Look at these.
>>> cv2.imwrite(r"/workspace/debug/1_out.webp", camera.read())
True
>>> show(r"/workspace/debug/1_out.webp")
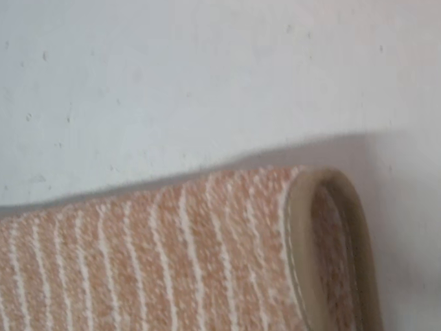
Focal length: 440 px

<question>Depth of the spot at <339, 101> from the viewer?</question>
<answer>137 millimeters</answer>
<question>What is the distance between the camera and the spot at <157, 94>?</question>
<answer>176 millimeters</answer>
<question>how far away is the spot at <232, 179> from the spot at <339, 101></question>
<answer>42 millimeters</answer>
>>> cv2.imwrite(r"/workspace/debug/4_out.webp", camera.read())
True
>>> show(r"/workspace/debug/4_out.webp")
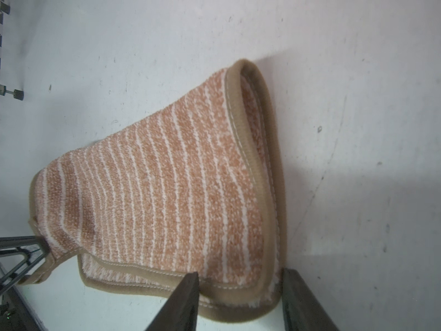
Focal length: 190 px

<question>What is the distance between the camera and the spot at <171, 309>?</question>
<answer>68 millimeters</answer>
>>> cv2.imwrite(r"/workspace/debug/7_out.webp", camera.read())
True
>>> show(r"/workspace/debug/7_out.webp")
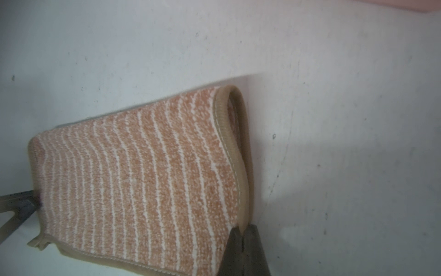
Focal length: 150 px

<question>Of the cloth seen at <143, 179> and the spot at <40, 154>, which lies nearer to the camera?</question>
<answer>The cloth seen at <143, 179></answer>
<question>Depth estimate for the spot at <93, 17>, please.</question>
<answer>154 millimeters</answer>
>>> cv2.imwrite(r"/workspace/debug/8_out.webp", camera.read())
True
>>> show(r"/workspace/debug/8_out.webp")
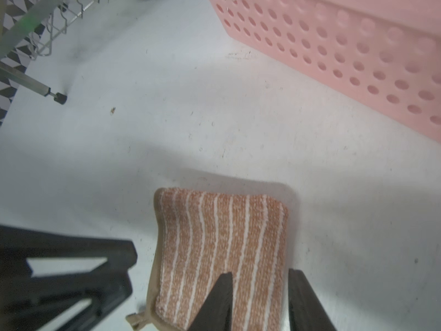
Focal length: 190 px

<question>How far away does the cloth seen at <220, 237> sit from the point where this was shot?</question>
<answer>162 millimeters</answer>
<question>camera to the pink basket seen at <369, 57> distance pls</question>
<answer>104 millimeters</answer>
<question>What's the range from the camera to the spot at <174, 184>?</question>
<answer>203 millimeters</answer>
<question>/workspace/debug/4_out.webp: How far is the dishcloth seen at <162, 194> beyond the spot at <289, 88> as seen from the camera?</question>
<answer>23 millimeters</answer>
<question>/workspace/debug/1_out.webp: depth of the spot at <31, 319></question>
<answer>182 millimeters</answer>
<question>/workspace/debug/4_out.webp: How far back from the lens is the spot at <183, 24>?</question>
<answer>135 millimeters</answer>
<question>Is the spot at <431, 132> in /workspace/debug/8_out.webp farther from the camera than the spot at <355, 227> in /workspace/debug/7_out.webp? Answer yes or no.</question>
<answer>Yes</answer>
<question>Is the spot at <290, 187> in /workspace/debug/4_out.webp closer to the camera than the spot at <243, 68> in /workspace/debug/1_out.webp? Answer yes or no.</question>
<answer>Yes</answer>
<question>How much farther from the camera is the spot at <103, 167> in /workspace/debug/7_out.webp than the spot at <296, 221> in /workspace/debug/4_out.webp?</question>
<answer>39 millimeters</answer>
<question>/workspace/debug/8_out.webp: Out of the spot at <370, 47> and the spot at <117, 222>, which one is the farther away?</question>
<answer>The spot at <117, 222></answer>
